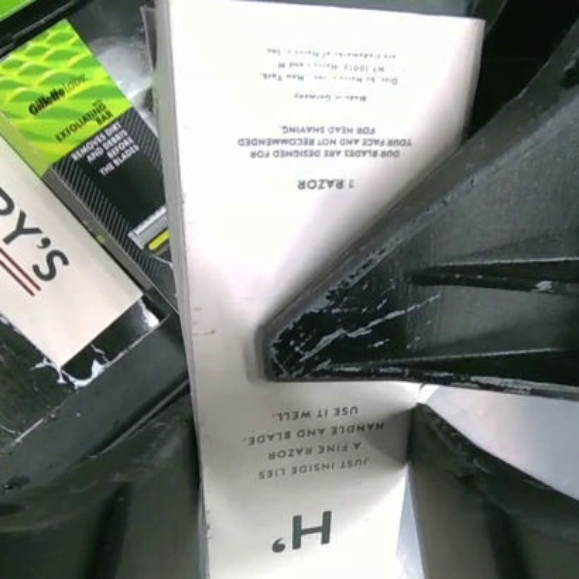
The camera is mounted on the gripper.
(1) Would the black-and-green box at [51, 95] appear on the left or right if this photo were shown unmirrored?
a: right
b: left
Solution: b
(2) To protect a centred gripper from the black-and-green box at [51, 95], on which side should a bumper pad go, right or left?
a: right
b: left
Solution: b
